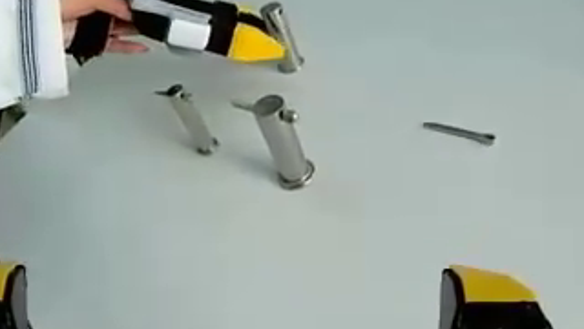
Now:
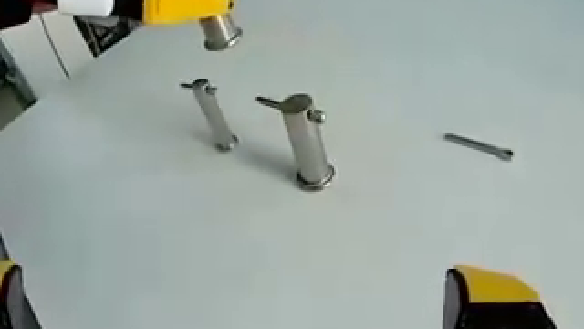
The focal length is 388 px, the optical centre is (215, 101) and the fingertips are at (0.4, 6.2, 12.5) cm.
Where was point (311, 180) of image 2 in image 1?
[291, 178]
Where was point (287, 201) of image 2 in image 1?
[269, 201]
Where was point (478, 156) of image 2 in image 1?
[459, 142]
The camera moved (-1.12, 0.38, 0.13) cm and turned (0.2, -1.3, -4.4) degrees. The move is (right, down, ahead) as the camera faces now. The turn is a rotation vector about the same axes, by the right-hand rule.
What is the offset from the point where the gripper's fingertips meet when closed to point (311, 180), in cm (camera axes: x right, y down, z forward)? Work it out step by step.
Same point in image 1: (291, 178)
Lens distortion: too large to triangulate
Depth by eye ≈ 24.2 cm
Right of the camera ≈ 6.2 cm
Down from the camera ≈ 5.0 cm
From the fingertips = (right, down, depth) - fingertips = (6.2, 5.0, 24.2) - (0.4, 6.2, 12.5) = (5.8, -1.2, 11.7) cm
Between the fingers? no
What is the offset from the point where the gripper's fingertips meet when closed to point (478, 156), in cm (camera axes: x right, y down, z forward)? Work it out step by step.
Same point in image 1: (459, 142)
Lens distortion: too large to triangulate
Depth by eye ≈ 21.0 cm
Right of the camera ≈ 17.2 cm
Down from the camera ≈ 3.6 cm
From the fingertips = (right, down, depth) - fingertips = (17.2, 3.6, 21.0) - (0.4, 6.2, 12.5) = (16.8, -2.6, 8.5) cm
Between the fingers? no
